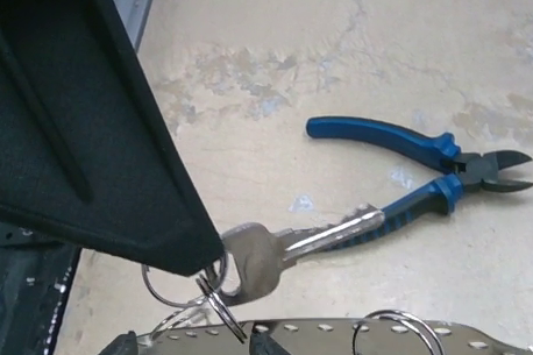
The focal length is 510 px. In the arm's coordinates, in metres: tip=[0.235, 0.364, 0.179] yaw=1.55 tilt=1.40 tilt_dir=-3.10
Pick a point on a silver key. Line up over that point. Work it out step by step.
Silver key: at (264, 253)
Going straight down, the gripper lands at: (193, 326)
Offset right in the picture ≈ 0.026 m
Offset up in the picture ≈ 0.012 m
Picture right, in the arm's axes = (cos(yaw), sin(yaw)) = (cos(1.55), sin(1.55)) = (0.021, 1.000)
Picture up, in the arm's axes = (-sin(yaw), cos(yaw)) = (-1.000, 0.021)
Move = offset right × picture right + offset up × picture up = 0.026 × (0.021, 1.000) + 0.012 × (-1.000, 0.021) = (-0.011, 0.026) m
Target = tip + move = (0.235, 0.364) + (-0.011, 0.026) = (0.224, 0.390) m
Length of the move = √((-0.011)² + 0.026²) = 0.028 m
Lined up already (within 0.02 m)? 0.028 ≥ 0.02, so no
